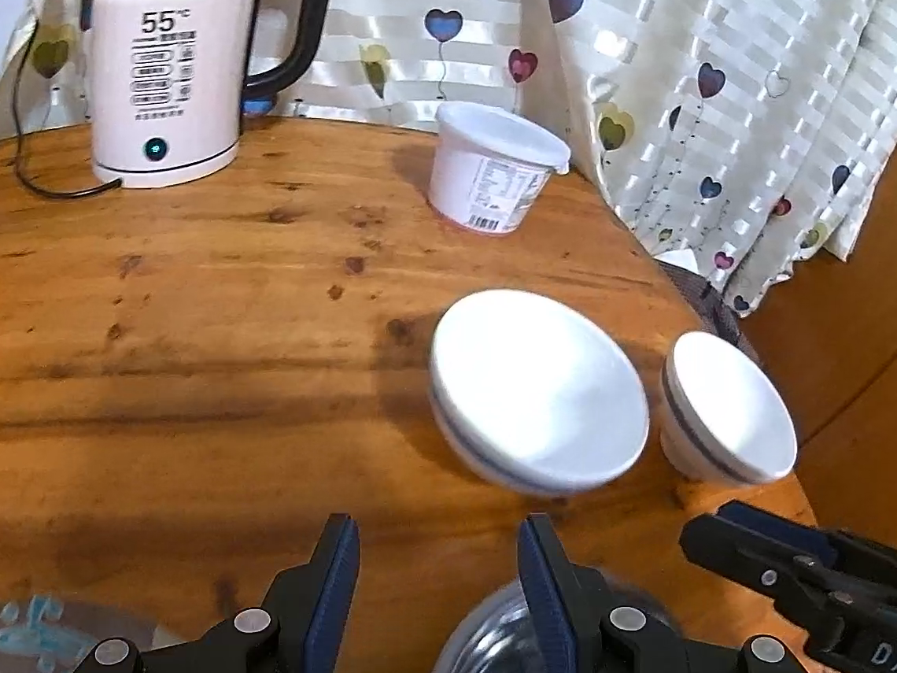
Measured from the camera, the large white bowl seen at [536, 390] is 9.8 inches away.
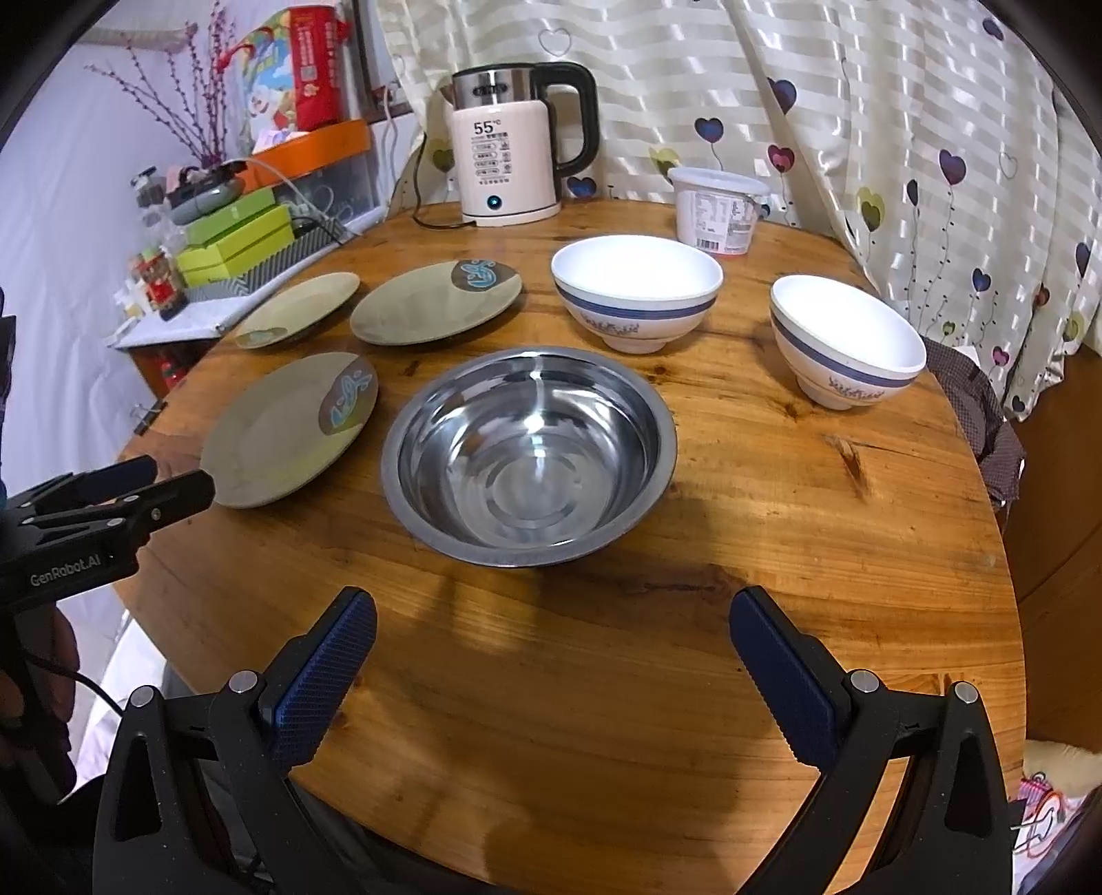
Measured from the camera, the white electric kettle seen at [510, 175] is 17.8 inches away.
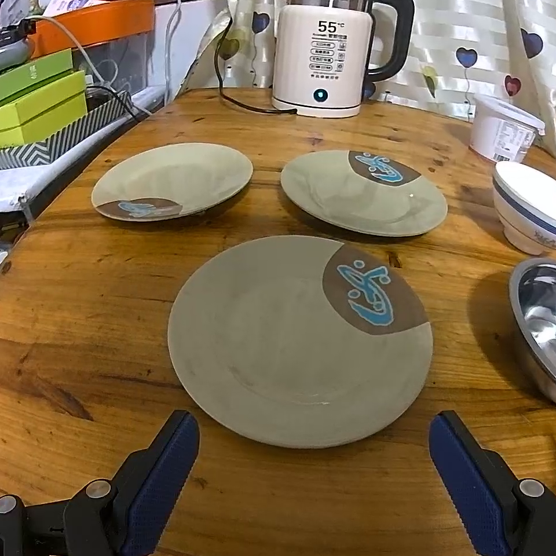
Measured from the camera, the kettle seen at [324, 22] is 14.1 inches away.
